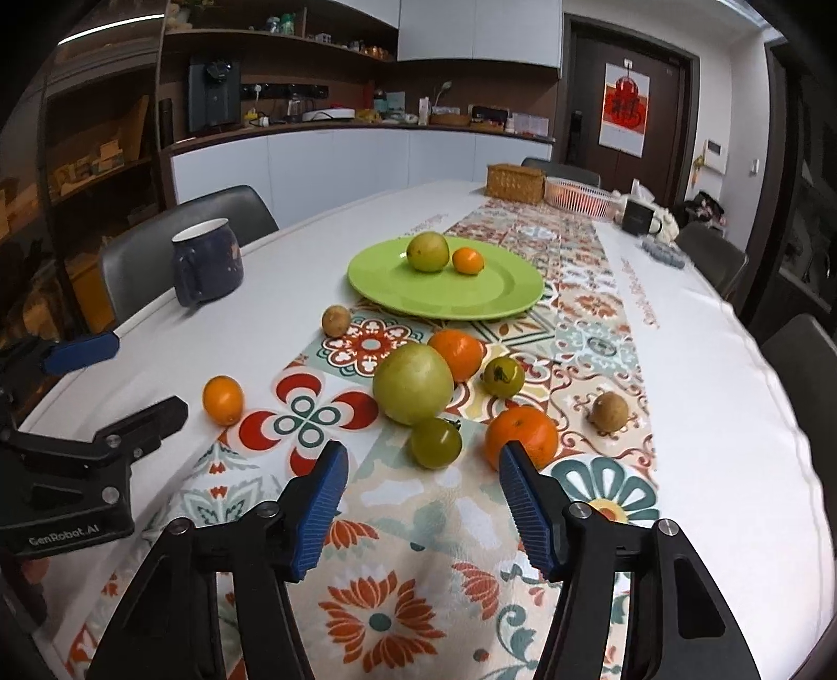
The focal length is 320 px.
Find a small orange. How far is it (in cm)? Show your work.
Pixel: (467, 259)
Endpoints: (452, 261), (484, 261)
Apparent size = 484 − 452 = 32 px
Actual size ≈ 3.7 cm
Distance from the camera = focal length × actual size / apparent size = 320 × 3.7 / 32 = 37.0 cm
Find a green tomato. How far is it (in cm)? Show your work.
Pixel: (435, 442)
Endpoints: (407, 443), (463, 443)
Apparent size = 463 − 407 = 56 px
Actual size ≈ 3.2 cm
Distance from the camera = focal length × actual size / apparent size = 320 × 3.2 / 56 = 18.3 cm
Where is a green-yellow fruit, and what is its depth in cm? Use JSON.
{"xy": [428, 252], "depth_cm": 34.5}
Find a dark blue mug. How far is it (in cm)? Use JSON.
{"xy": [207, 261], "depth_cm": 29.5}
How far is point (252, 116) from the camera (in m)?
1.00
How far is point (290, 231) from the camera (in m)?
0.53
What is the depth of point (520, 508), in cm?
9.2
